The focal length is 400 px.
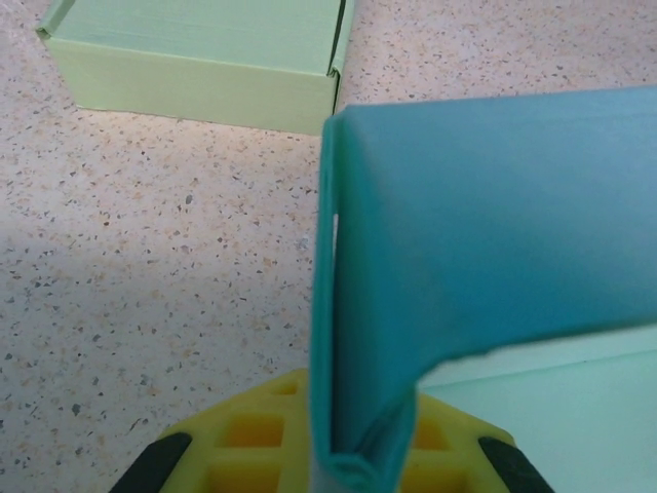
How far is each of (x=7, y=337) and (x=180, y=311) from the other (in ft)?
0.238

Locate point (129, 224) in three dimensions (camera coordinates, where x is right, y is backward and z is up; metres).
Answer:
(-0.099, -0.198, 0.011)

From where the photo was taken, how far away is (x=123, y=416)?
0.522 feet

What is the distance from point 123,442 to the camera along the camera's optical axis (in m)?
0.155

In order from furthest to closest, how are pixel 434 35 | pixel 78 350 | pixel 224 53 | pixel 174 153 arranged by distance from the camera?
pixel 434 35 > pixel 174 153 > pixel 224 53 > pixel 78 350

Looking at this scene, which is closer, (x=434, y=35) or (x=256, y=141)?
(x=256, y=141)

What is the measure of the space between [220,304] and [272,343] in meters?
0.030

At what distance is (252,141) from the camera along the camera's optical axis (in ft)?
0.739

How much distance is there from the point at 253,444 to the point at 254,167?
6.57 inches

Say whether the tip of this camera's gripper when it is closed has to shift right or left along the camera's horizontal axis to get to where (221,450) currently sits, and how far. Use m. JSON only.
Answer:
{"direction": "left", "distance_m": 0.017}

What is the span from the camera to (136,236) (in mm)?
195

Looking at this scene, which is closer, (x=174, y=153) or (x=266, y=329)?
(x=266, y=329)

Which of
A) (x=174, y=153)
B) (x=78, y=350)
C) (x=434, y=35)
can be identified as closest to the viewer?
(x=78, y=350)

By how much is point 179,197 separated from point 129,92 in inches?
2.65

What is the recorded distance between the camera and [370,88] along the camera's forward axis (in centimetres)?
24.9

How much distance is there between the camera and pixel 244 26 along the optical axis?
0.208 m

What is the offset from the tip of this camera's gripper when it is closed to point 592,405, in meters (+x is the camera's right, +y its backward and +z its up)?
(0.075, -0.021, -0.012)

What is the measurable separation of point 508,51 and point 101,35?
9.90 inches

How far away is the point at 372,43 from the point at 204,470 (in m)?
0.275

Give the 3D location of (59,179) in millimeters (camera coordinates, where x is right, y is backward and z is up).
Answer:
(-141, -207, 35)

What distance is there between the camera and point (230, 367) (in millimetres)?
170

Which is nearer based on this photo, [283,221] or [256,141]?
[283,221]

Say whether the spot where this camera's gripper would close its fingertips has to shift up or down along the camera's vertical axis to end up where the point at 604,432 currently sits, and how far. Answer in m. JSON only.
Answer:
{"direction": "down", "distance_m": 0.019}

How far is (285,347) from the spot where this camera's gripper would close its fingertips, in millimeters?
85

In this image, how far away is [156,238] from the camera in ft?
0.640

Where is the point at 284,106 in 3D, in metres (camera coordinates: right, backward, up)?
(-0.023, -0.214, 0.075)

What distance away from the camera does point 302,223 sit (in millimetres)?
203
